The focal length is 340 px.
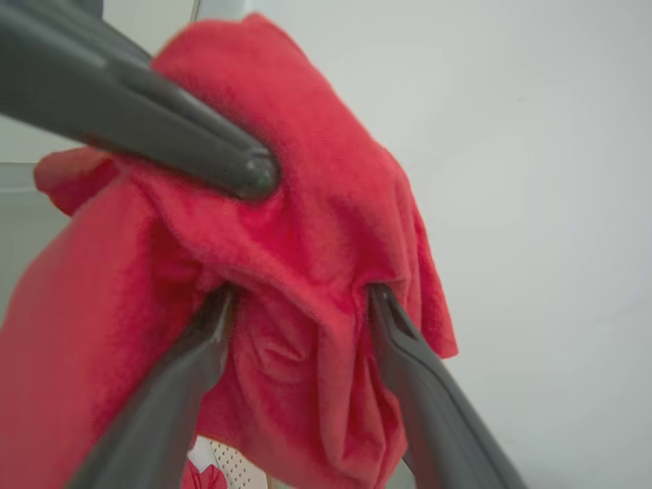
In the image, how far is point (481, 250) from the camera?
0.523 metres

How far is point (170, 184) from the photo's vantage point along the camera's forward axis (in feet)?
0.238

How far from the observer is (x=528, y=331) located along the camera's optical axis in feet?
1.594

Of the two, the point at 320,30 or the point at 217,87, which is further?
the point at 320,30

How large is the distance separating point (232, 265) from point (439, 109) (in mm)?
558

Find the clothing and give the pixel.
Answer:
(314, 223)

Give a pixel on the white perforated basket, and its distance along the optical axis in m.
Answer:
[229,461], 0.438 m

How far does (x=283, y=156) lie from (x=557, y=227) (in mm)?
491

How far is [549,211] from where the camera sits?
0.460m

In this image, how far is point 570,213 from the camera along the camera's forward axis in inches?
17.50

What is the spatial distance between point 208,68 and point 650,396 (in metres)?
0.576

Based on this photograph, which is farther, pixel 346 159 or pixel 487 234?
pixel 487 234

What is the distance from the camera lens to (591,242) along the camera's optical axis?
0.431 metres

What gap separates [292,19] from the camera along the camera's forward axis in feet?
2.420

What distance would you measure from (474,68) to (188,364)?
0.581 metres

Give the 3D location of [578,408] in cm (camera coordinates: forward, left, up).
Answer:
(44.7, -34.7, -22.5)

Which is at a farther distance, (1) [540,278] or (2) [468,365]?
(2) [468,365]

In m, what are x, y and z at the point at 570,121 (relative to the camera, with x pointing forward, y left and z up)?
(0.439, -0.309, 0.155)

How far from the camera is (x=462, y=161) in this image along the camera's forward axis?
0.534m
